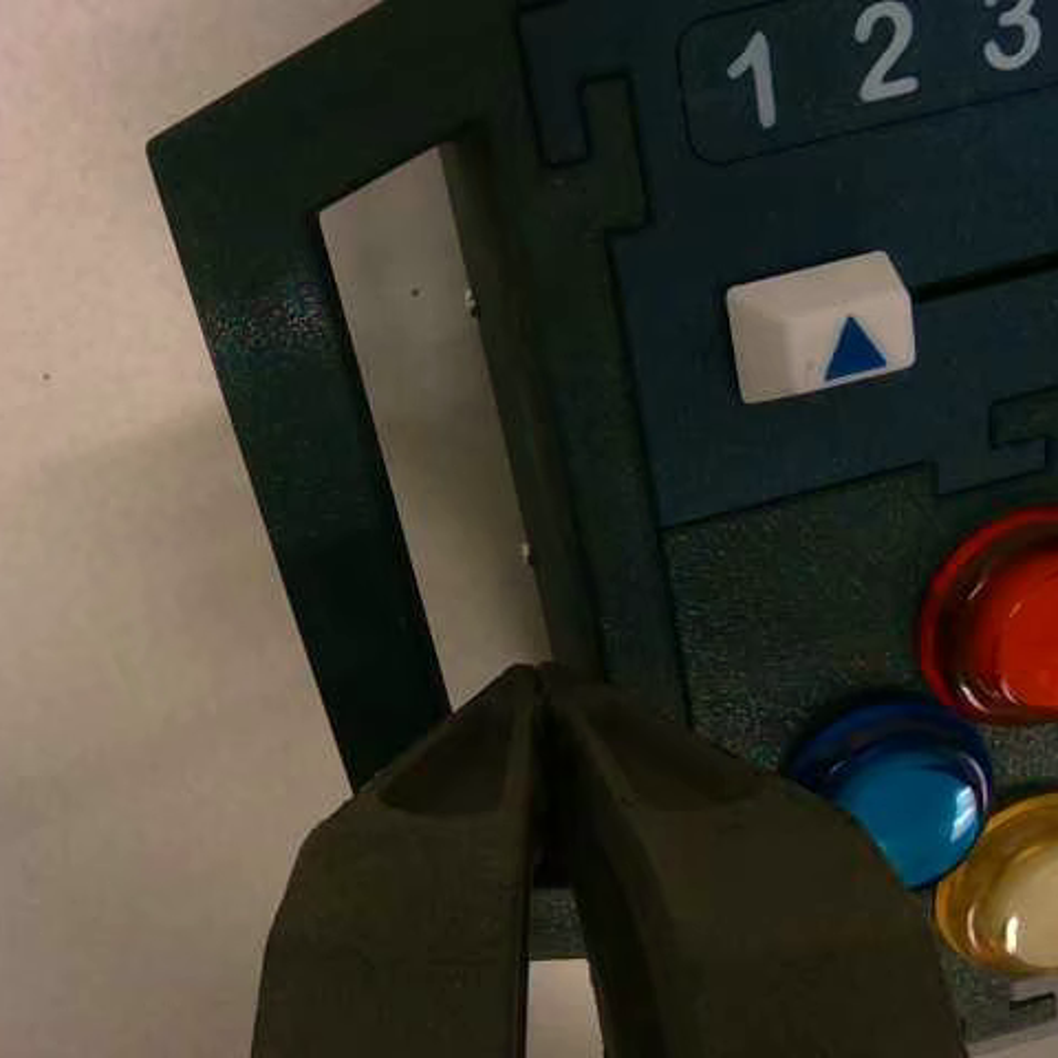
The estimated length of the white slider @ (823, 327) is 0.020 m.
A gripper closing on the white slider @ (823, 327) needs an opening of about 0.014 m.
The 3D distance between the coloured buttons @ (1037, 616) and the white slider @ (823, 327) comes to 0.050 m.
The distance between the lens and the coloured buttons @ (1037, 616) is 0.123 m.
